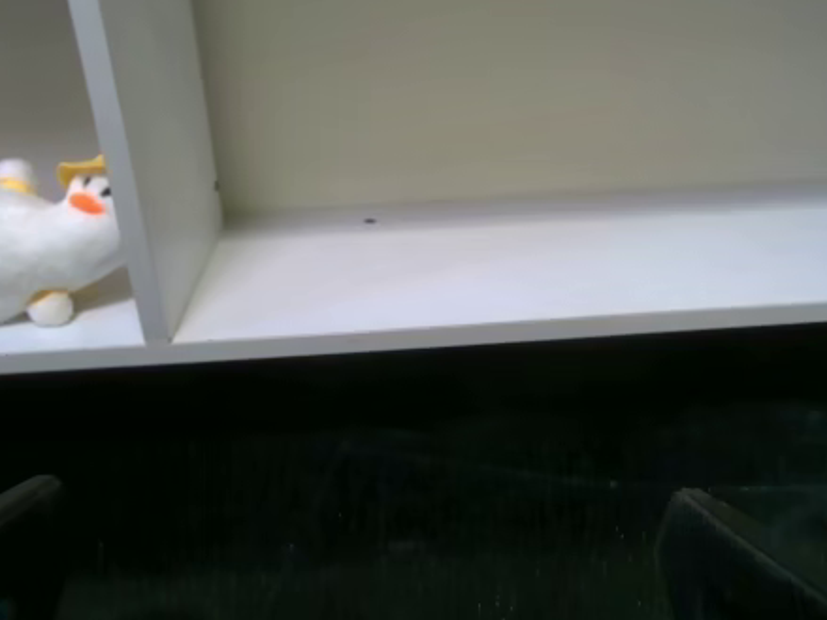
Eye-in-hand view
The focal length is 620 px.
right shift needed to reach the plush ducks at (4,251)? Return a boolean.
false
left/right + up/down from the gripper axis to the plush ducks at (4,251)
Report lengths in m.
Move 0.190m left and 0.052m down.
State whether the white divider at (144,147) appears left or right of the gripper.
Looks like left.
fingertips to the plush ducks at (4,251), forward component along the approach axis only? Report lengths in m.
0.213m or so.
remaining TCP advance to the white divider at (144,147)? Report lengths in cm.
It's 21.9cm.
